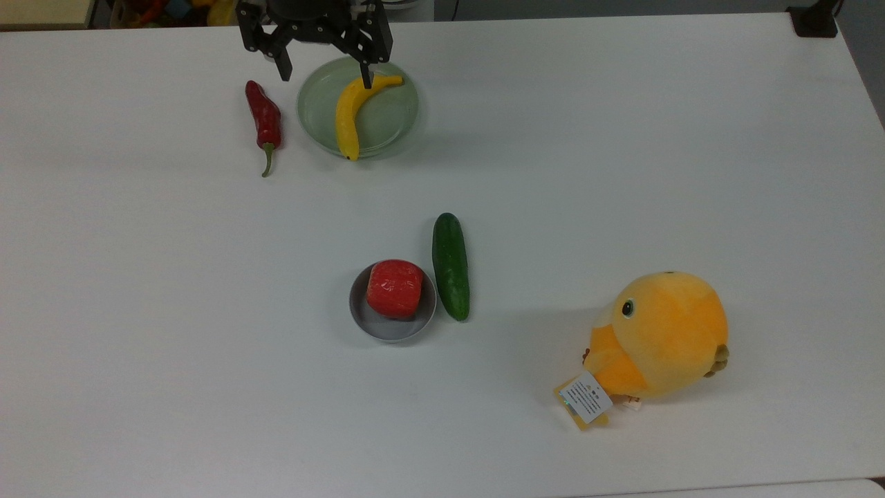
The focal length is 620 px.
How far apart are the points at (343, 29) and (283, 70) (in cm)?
10.0
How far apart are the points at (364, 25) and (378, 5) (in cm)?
2.3
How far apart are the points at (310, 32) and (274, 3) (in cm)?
5.9
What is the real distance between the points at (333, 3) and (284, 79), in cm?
14.0
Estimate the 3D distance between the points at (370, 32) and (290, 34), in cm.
8.0
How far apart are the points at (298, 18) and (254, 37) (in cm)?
8.7
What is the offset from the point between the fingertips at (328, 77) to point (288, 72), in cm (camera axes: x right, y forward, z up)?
-4.3, -0.1, 0.5
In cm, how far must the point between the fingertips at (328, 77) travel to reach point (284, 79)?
4.7
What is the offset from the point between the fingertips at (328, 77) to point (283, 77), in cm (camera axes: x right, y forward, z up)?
-4.8, -0.8, -0.2
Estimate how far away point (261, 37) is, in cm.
64.2
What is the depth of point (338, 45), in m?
0.615
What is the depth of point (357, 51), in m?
0.625
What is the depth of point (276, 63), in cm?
65.8
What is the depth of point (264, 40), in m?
0.641
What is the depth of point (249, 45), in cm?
63.8
